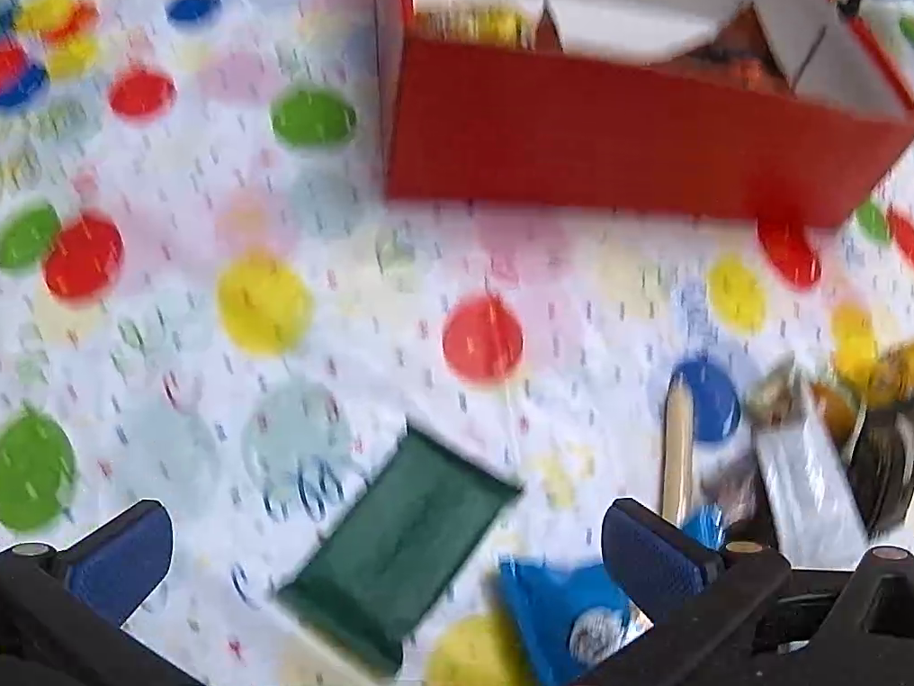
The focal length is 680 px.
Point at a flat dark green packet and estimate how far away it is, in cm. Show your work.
Location: (405, 556)
Edge pixels: (348, 509), (452, 582)
Size in the image = √((452 − 348)² + (582 − 509)²) = 127 px
Physical size ≈ 4.7 cm
Depth = focal length × physical size ÷ size in the image = 680 × 4.7 ÷ 127 = 25.2 cm
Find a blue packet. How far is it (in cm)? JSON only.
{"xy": [562, 615], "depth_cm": 21.3}
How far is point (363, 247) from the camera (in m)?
0.308
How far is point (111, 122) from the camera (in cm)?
33.5
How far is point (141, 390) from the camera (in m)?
0.267
